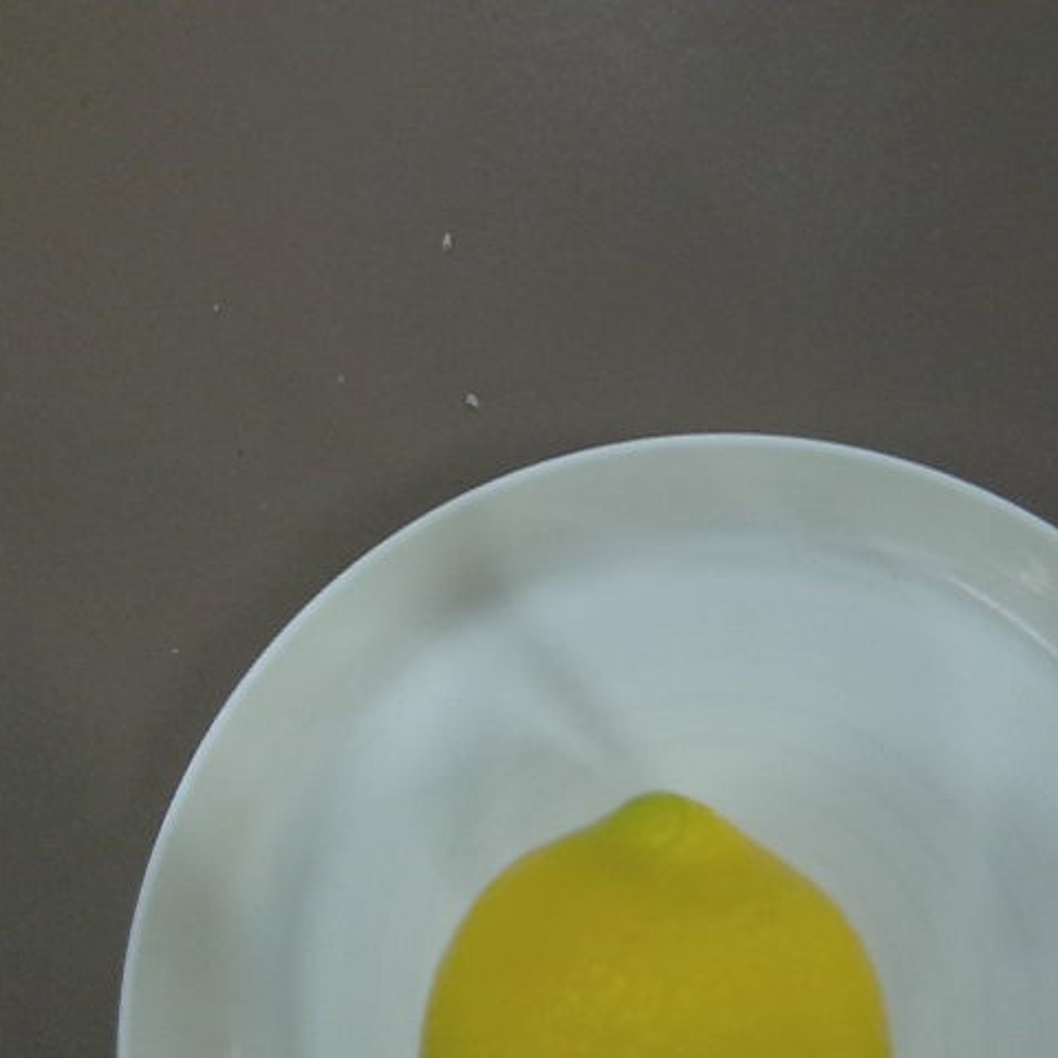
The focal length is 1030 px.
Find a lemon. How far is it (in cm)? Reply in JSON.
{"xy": [651, 946], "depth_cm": 15.0}
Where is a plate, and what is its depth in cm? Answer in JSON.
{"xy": [981, 662], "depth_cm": 16.5}
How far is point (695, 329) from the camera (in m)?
0.181
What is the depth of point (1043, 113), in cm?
18.1
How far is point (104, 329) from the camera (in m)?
0.190
